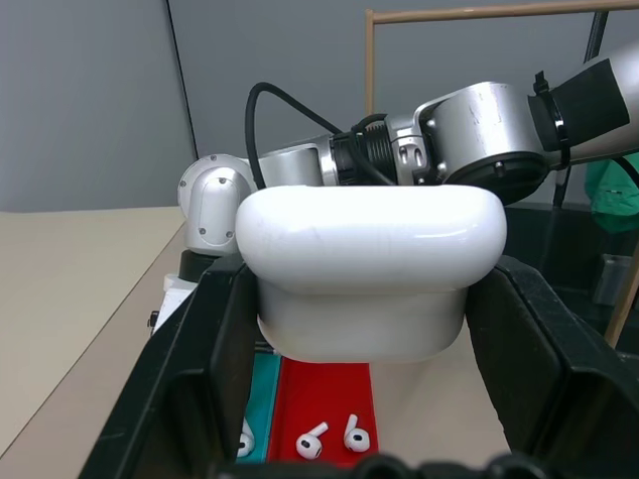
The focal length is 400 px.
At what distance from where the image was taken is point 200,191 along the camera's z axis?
275 mm

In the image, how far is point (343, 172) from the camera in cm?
27.2

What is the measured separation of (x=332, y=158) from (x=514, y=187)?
0.384 feet

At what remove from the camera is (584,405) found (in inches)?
2.37

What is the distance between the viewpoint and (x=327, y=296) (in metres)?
0.084

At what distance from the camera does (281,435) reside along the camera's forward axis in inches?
11.10

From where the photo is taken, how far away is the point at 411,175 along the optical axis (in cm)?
25.4

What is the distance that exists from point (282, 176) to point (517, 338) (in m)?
0.219

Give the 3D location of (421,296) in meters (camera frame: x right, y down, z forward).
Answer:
(0.022, 0.012, 0.084)

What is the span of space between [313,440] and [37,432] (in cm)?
21.9

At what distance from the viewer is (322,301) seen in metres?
0.085

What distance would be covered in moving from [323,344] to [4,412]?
36.2 centimetres

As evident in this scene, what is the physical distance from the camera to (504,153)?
22.6 cm

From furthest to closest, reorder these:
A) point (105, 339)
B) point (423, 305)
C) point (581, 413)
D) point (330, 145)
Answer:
1. point (105, 339)
2. point (330, 145)
3. point (423, 305)
4. point (581, 413)

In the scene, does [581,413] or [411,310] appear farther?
[411,310]

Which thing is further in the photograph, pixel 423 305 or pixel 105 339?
pixel 105 339

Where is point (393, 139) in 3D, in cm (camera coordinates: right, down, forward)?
(4.7, -6.4, 25.4)

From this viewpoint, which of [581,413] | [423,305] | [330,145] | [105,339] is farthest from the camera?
[105,339]

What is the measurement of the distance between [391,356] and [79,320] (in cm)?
43.4

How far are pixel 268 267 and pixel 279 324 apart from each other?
20 millimetres

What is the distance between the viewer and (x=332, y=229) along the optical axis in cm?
7.2

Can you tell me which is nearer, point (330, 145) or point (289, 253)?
point (289, 253)

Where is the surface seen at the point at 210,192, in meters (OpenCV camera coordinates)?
(-0.075, -0.033, 0.274)
